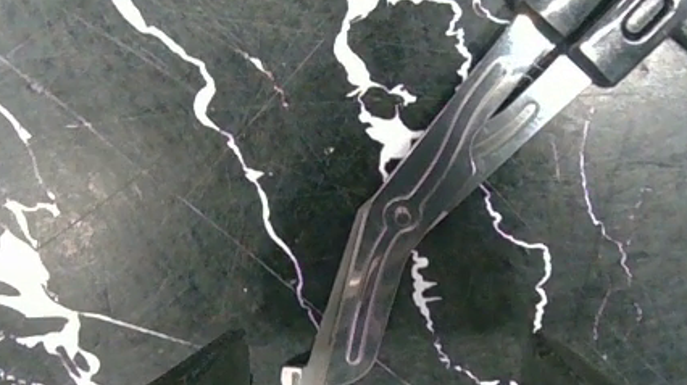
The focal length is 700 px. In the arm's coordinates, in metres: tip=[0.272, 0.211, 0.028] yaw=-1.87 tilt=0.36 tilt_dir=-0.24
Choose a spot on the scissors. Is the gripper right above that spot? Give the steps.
Scissors: at (607, 0)
Going straight down, the gripper lands at: (384, 328)
Gap right in the picture ≈ 0.039 m
Gap up in the picture ≈ 0.070 m
Picture right, in the arm's axes = (cos(yaw), sin(yaw)) = (cos(-1.87), sin(-1.87)) = (-0.295, -0.956)
Picture up, in the arm's axes = (-sin(yaw), cos(yaw)) = (0.956, -0.295)
Move = gap right * picture right + gap up * picture up = 0.039 * (-0.295, -0.956) + 0.070 * (0.956, -0.295) = (0.055, -0.058) m
Goal = tip + move = (0.272, 0.211) + (0.055, -0.058) = (0.327, 0.153) m
Length of the move = sqrt(0.055^2 + (-0.058)^2) = 0.080 m
Lined up (within 0.02 m)? 0.080 >= 0.02, so no
